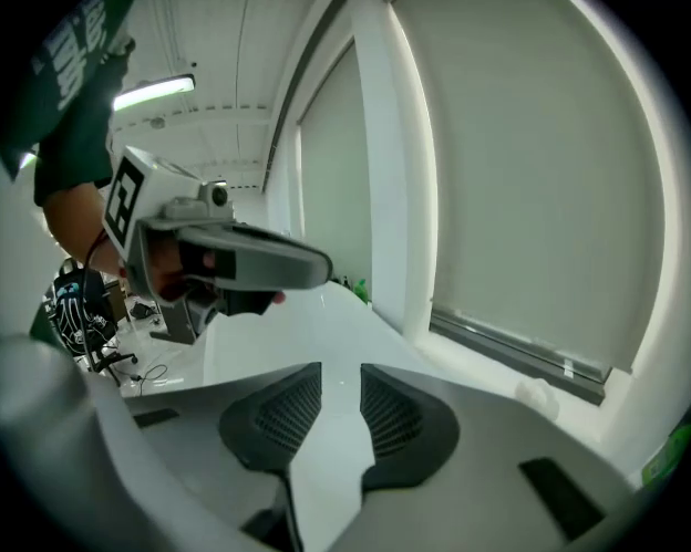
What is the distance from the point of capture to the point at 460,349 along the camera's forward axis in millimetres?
550

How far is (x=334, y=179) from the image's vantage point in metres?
1.14

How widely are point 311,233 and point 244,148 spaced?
2.25m

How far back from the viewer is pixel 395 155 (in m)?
0.51

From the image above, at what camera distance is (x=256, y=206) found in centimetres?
400.3

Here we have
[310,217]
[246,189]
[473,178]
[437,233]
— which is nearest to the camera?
[473,178]

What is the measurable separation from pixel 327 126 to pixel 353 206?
0.79 m

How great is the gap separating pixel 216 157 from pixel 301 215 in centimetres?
231.8

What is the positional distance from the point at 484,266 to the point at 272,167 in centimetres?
321.3

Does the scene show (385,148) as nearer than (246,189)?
Yes

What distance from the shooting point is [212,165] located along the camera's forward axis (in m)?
2.37

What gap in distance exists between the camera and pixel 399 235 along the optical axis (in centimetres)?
58.7

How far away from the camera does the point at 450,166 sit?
0.49 metres

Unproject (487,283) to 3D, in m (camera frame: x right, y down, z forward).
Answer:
(0.466, 0.026, 0.454)

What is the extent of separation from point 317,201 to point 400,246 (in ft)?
3.74

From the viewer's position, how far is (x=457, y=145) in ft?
1.43

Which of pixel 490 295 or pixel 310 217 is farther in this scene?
pixel 310 217

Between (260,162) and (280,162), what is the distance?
135.4 cm

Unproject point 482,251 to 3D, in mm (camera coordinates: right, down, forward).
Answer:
(449, -79, 460)

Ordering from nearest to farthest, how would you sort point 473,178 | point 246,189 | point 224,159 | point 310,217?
1. point 473,178
2. point 310,217
3. point 224,159
4. point 246,189

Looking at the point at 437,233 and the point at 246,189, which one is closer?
the point at 437,233

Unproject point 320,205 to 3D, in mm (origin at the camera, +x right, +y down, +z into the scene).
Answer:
(-220, -629, 1412)

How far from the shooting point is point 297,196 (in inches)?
69.16
